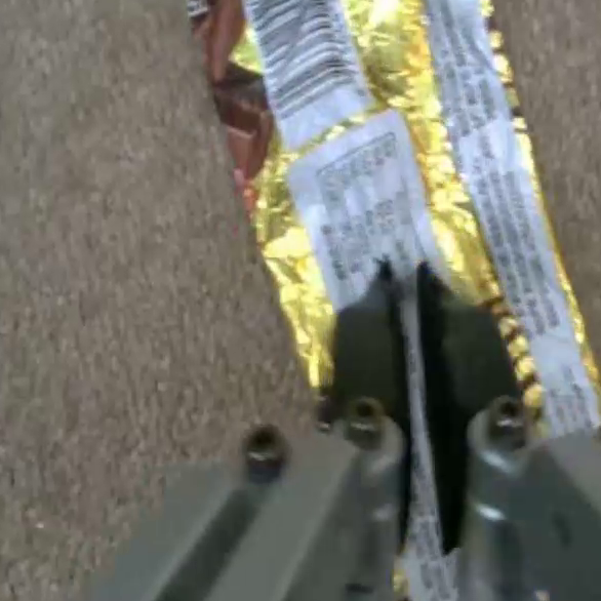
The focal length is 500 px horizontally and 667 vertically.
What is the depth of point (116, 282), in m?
0.138
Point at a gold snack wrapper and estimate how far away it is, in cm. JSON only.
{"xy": [359, 71], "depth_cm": 13.6}
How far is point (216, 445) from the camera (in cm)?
13.8
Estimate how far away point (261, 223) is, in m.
0.138
